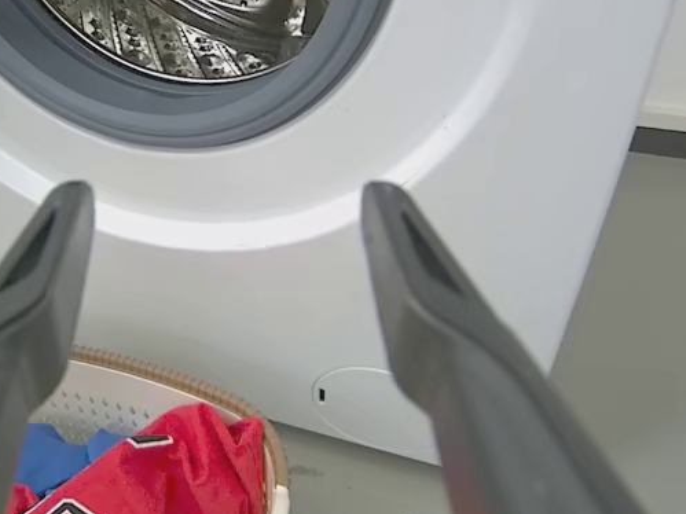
Input: Find a laundry basket. Give the pixel, then the depth in cm.
Output: (125, 397), 55.3 cm
